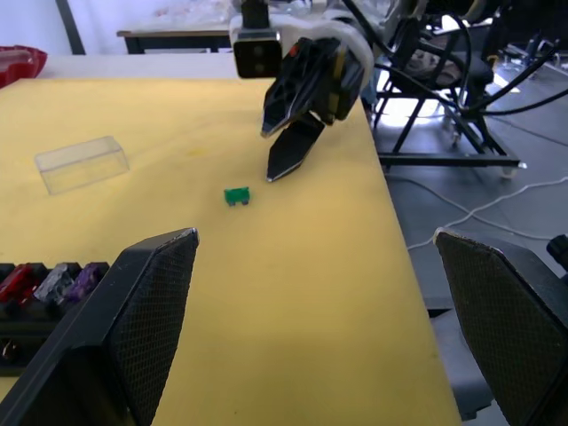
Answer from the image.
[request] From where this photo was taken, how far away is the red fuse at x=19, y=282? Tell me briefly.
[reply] Estimated at 16.6cm.
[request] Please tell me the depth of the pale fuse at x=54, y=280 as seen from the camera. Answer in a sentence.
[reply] I'd estimate 16.5cm.
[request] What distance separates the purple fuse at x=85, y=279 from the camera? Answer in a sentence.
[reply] It's 16.4cm away.
